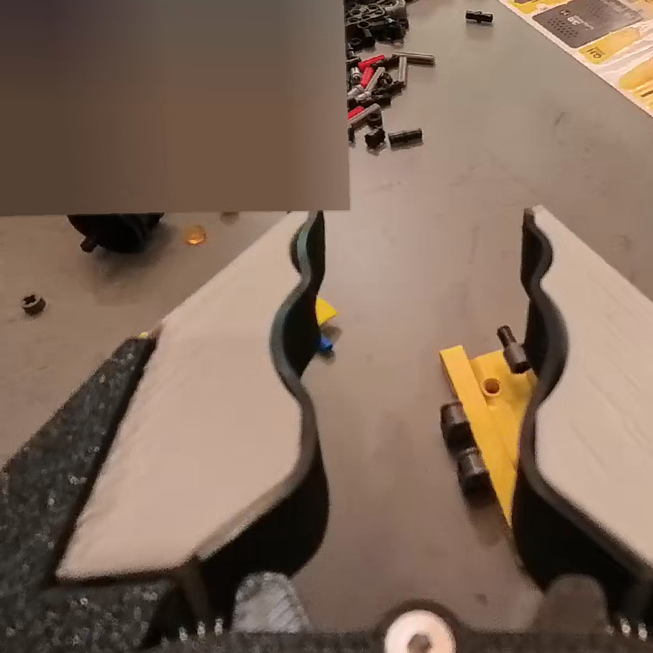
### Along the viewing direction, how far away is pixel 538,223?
Roughly 117 mm.

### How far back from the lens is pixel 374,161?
About 273 mm.

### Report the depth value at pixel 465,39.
Pixel 465,39 sits about 319 mm away.

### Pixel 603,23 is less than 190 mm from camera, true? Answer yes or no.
No

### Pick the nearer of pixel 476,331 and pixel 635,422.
Pixel 635,422 is nearer.

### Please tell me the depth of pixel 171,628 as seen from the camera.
Around 65 mm.

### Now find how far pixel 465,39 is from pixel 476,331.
Close to 200 mm.

